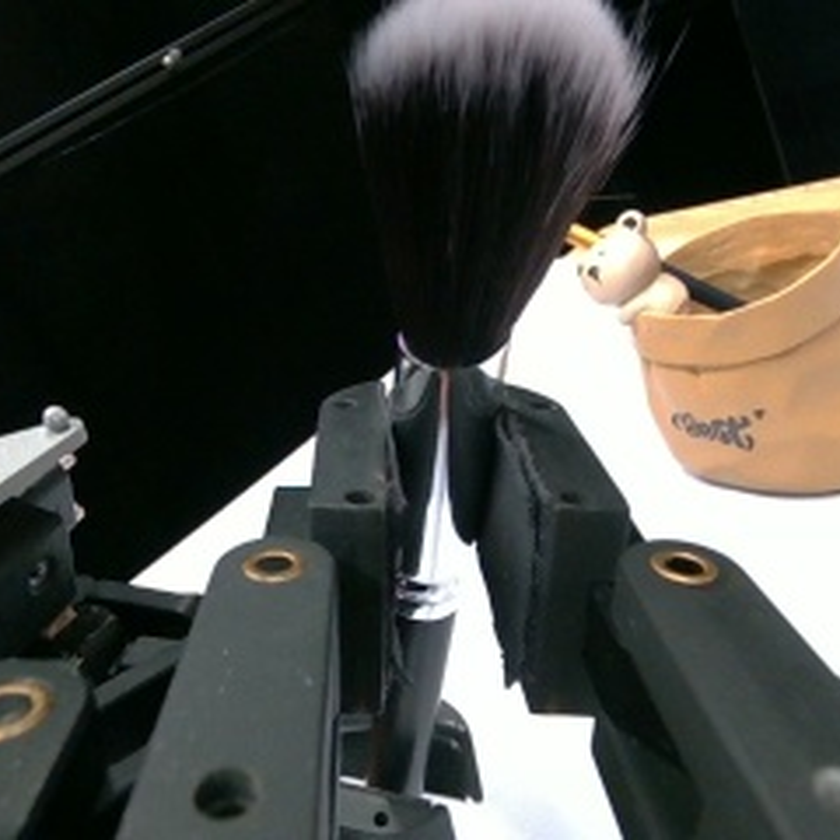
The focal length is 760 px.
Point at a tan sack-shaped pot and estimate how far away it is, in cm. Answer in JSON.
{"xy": [782, 376], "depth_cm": 23.3}
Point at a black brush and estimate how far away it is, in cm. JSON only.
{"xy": [498, 82], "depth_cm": 6.5}
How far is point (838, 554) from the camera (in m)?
0.230
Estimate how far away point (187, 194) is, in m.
0.934
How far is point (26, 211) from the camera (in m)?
0.868
